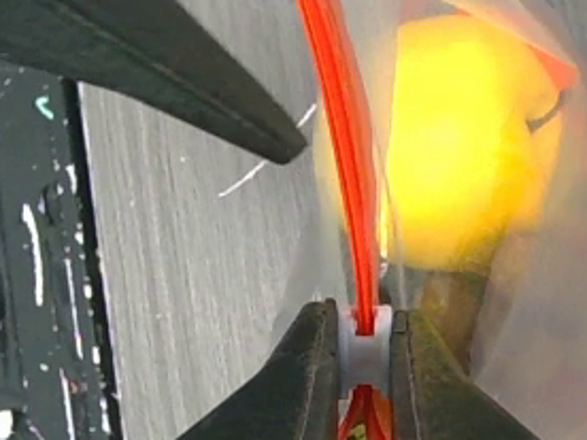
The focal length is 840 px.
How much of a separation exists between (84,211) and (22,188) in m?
0.032

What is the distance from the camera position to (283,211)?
1.316 ft

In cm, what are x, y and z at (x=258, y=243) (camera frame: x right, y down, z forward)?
(-1.6, 1.1, 40.2)

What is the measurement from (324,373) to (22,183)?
34.6 cm

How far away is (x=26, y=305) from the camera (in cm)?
41.9

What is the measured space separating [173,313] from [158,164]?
2.84 inches

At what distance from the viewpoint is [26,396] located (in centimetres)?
41.6

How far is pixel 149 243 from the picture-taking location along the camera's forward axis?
0.412 meters

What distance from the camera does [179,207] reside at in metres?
0.410

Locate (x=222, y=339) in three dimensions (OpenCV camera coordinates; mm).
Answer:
(-33, 56, 402)

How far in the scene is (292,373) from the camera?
0.108 metres

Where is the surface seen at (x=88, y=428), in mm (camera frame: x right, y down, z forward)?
(-97, 100, 410)

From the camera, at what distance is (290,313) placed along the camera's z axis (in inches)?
15.15

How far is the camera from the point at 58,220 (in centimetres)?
42.2

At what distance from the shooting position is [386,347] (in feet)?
0.444
